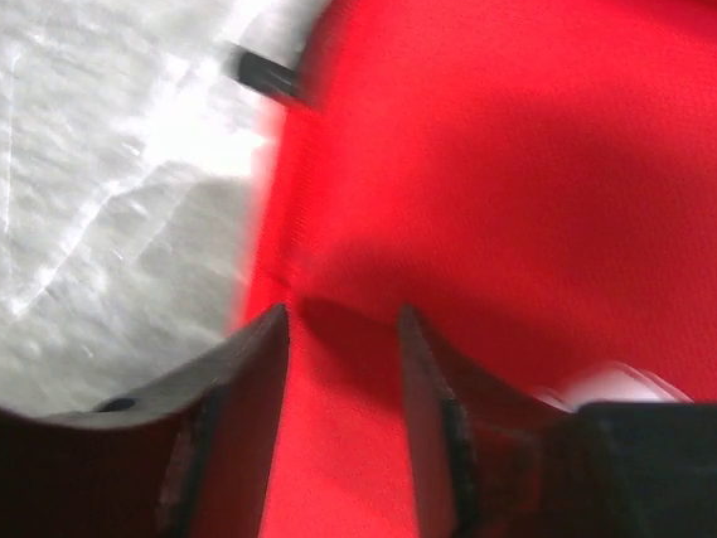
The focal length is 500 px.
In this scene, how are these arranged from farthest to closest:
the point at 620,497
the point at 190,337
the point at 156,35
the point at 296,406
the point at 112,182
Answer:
the point at 190,337
the point at 112,182
the point at 156,35
the point at 296,406
the point at 620,497

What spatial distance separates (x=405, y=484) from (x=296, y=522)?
45 mm

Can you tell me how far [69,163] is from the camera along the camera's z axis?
0.24 metres

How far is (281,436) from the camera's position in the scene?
169mm

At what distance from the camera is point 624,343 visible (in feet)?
0.47

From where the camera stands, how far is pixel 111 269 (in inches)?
10.34

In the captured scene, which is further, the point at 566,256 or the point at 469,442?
the point at 566,256

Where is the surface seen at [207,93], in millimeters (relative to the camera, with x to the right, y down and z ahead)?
(-69, -80, 222)

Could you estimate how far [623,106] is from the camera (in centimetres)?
12.9

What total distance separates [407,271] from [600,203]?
0.06 metres

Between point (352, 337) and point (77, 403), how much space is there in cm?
22.9

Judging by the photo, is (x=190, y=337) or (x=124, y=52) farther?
(x=190, y=337)

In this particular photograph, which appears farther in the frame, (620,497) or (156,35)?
(156,35)

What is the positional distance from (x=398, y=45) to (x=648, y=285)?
9.5cm

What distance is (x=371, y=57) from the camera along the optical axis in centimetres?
11.7

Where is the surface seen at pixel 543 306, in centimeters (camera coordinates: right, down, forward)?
(5.4, 1.1, 14.4)

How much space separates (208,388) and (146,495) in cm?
2.8

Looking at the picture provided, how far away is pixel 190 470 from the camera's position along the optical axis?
0.07m

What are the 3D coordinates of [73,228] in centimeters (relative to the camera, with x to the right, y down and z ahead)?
(-14.9, -2.1, 25.7)

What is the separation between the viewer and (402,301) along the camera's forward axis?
0.15 m

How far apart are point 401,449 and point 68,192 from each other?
8.21 inches

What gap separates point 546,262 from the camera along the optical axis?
14.3 cm

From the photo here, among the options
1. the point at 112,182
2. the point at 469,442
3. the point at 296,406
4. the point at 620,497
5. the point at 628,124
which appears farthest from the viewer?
the point at 112,182
